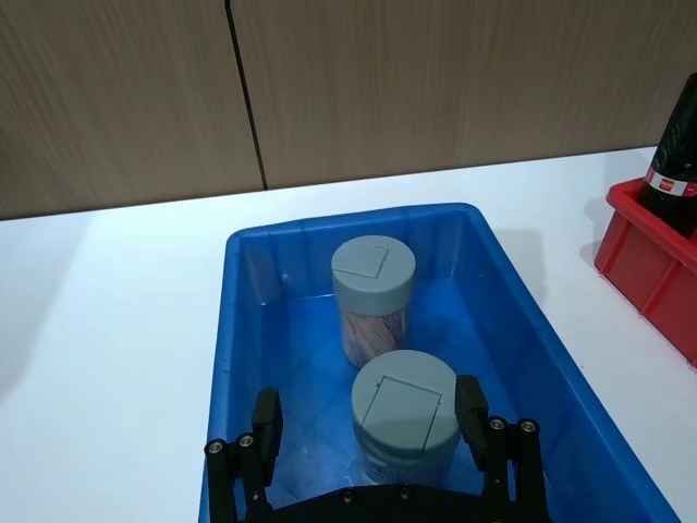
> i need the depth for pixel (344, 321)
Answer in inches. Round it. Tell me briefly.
Looks like 10 inches.
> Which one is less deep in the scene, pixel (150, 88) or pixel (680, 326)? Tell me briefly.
That would be pixel (680, 326).
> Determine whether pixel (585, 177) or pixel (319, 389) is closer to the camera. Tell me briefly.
Pixel (319, 389) is in front.
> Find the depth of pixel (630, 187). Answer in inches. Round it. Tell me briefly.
Roughly 12 inches.
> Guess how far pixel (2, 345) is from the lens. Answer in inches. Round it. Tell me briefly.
Depth: 13 inches.
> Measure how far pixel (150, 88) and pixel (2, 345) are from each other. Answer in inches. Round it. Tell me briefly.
Around 9 inches.
